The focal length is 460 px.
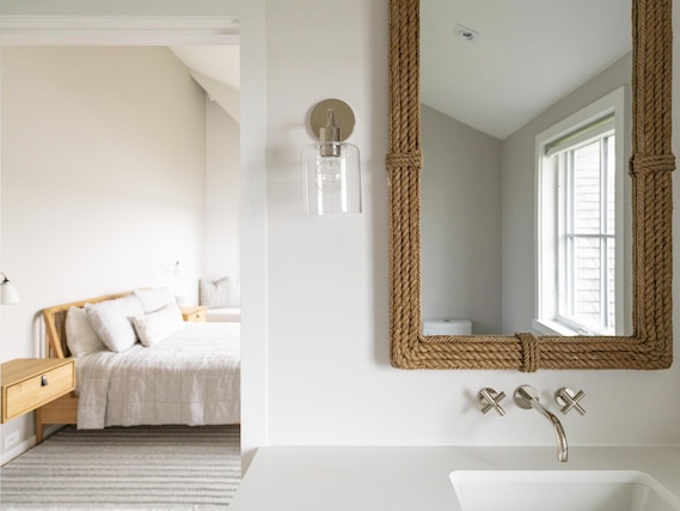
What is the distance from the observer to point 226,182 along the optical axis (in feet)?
21.9

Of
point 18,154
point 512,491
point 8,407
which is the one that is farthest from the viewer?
point 18,154

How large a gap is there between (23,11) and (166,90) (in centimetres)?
432

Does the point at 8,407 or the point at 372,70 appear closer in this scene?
the point at 372,70

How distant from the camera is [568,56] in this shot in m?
1.20

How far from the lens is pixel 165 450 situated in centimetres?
295

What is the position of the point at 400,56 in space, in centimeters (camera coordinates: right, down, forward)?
(16, -52, 120)

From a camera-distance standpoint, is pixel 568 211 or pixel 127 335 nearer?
pixel 568 211

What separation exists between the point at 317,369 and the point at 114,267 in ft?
11.4

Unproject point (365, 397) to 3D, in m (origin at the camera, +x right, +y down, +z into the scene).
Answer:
(0.07, 0.38, 1.23)

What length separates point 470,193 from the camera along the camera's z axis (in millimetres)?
1226

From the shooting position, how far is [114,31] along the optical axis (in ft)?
4.21

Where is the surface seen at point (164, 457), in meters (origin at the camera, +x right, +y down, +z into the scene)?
(-1.08, 1.24, 2.85)

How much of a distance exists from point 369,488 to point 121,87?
14.1ft

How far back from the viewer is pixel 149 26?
4.16 ft

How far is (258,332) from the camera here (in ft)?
4.05

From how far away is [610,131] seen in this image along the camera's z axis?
47.0 inches

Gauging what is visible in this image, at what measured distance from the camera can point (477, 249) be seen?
1227mm

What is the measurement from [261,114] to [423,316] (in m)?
0.69

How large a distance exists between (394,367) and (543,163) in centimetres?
68

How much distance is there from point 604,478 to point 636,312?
1.38ft

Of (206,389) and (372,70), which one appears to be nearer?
(372,70)

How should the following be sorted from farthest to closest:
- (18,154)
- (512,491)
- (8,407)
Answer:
(18,154) > (8,407) > (512,491)
